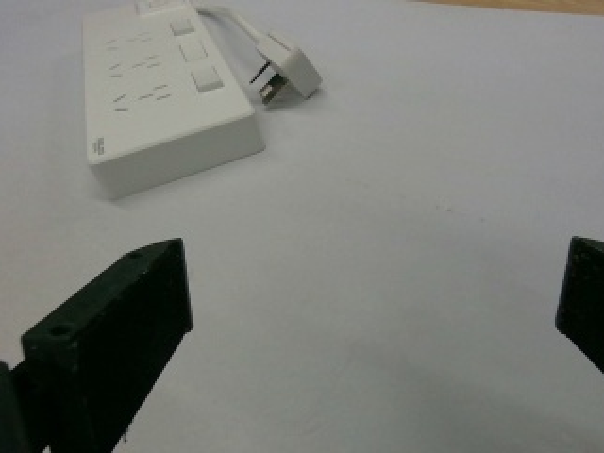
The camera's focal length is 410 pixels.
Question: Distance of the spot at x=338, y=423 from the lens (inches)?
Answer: 5.2 inches

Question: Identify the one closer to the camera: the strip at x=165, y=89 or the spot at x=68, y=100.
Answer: the strip at x=165, y=89

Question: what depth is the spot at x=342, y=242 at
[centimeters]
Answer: 18.1 centimeters

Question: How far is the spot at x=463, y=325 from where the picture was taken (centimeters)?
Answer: 14.6 centimeters

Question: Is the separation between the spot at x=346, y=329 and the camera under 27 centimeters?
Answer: yes

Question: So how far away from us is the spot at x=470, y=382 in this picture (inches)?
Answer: 5.2 inches

